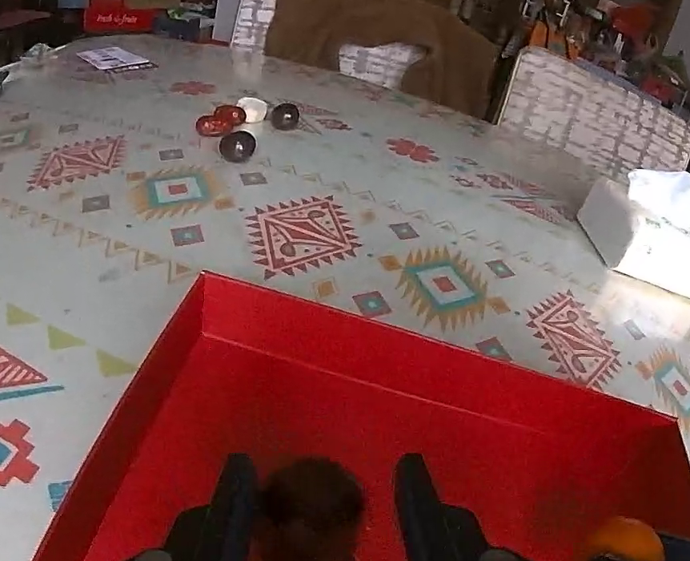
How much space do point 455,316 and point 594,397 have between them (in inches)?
3.76

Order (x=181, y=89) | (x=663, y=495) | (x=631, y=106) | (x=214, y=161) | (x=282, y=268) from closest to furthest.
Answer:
1. (x=663, y=495)
2. (x=282, y=268)
3. (x=214, y=161)
4. (x=181, y=89)
5. (x=631, y=106)

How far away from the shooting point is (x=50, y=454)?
15.0 cm

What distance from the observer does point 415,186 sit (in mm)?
398

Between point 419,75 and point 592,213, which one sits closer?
point 592,213

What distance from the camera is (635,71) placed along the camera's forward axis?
2.311 metres

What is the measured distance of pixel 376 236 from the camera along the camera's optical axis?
0.319 meters

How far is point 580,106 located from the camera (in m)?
0.791

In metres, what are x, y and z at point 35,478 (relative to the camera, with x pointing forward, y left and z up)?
(0.141, 0.111, -0.068)

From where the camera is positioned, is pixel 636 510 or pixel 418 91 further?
pixel 418 91

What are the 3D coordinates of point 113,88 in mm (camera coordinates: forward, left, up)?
(459, 243, 213)

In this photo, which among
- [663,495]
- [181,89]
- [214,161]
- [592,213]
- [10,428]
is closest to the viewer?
[10,428]

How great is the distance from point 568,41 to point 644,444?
2775 millimetres

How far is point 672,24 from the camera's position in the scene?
130.21 inches

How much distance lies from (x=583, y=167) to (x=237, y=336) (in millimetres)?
580

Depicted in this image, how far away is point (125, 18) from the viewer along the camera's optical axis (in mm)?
2125

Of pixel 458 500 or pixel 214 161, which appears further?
pixel 214 161

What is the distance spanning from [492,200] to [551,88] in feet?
1.721

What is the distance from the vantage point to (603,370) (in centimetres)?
26.7

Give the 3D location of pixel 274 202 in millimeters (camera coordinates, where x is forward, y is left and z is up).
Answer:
(324, 47, 53)

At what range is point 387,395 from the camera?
0.679 ft

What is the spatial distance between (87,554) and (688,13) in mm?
5136

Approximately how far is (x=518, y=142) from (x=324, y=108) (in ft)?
0.862
